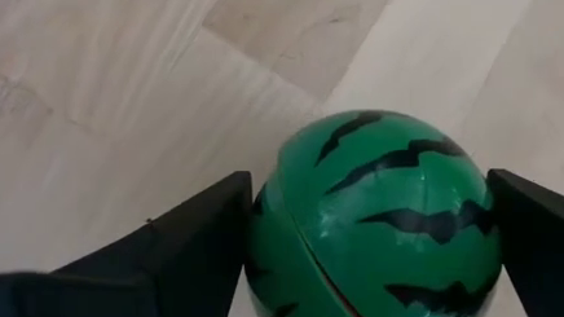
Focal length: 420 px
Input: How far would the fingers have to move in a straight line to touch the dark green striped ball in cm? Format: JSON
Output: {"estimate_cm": 3.2}
